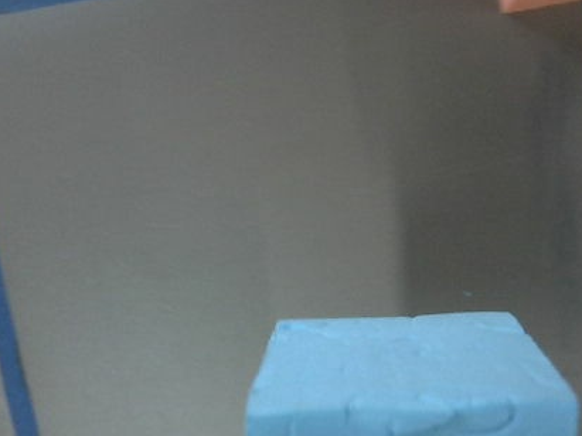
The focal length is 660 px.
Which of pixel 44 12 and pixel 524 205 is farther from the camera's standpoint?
pixel 44 12

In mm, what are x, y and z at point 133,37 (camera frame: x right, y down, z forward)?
(-57, -66, 255)

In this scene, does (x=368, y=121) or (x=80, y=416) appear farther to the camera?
(x=80, y=416)

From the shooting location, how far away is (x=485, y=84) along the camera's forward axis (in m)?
0.237

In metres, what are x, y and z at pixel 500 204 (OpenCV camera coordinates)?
(0.077, -0.005, 0.238)

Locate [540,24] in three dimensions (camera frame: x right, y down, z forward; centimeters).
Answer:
(8.9, -6.9, 23.3)

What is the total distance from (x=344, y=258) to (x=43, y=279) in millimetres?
118

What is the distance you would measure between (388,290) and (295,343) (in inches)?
3.89

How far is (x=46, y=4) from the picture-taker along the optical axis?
25.9 cm

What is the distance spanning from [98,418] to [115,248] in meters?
0.069

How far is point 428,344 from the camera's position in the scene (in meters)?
0.148

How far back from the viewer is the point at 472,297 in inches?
9.52

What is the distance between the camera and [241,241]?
254 mm

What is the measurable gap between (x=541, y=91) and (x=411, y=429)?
0.158 meters

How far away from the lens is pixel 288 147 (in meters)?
0.249

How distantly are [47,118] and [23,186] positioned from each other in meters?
0.028

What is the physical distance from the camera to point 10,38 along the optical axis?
262 mm

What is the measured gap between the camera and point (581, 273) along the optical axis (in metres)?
0.235

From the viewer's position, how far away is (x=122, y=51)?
25.6 cm

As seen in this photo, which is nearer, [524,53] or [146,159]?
[524,53]

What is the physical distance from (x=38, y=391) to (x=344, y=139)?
6.20 inches
